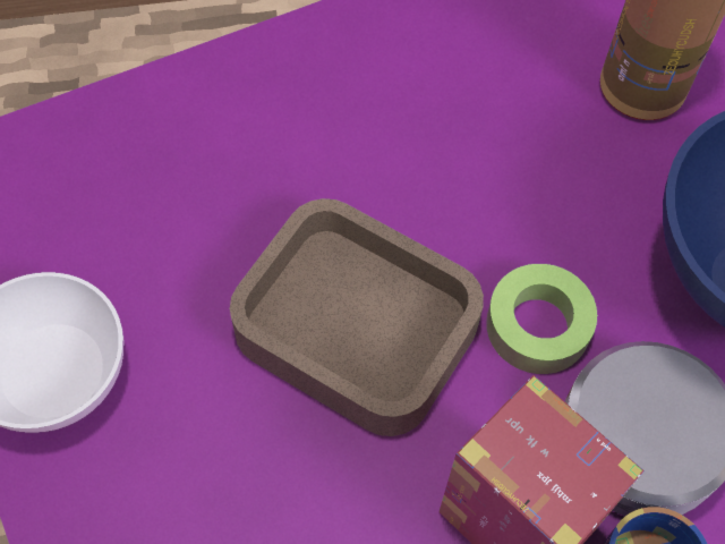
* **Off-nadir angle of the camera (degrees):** 27
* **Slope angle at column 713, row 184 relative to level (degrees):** 58
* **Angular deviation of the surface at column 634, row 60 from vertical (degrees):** 0
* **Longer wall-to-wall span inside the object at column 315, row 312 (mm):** 100
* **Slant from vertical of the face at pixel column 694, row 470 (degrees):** 90
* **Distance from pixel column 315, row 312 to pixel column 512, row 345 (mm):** 106
